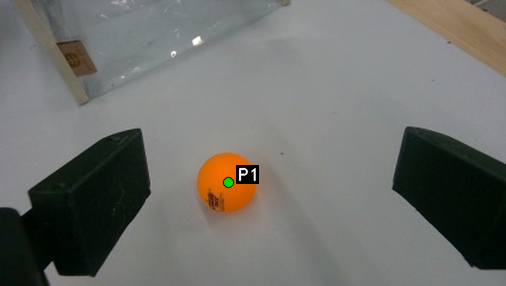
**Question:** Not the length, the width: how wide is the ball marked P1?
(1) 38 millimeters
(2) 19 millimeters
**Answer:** (1) 38 millimeters

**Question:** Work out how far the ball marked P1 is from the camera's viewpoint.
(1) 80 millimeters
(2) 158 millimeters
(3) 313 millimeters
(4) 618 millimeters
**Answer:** (2) 158 millimeters

